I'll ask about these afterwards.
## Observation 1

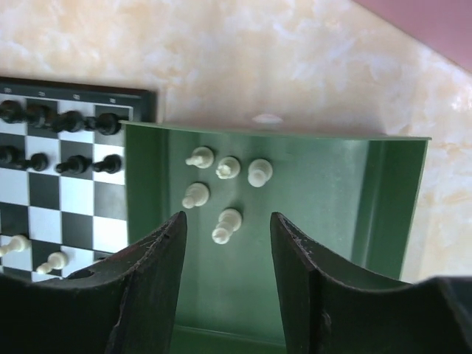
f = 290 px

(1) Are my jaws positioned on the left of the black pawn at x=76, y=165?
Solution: No.
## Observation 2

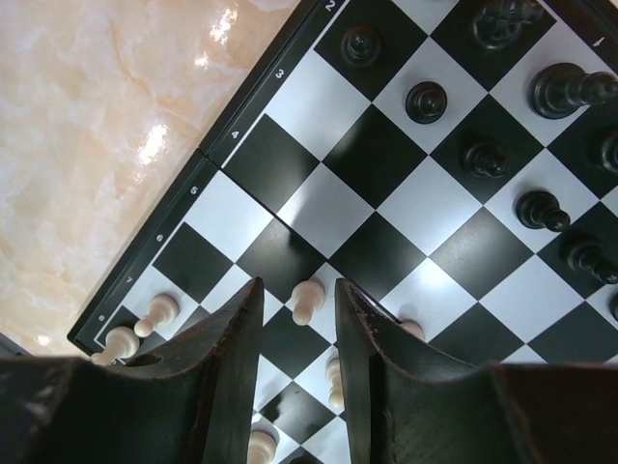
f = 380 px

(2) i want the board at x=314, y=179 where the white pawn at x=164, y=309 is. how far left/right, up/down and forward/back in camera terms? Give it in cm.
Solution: 7.5 to the left, 6.2 down and 2.5 forward
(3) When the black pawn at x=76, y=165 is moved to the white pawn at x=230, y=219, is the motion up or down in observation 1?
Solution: down
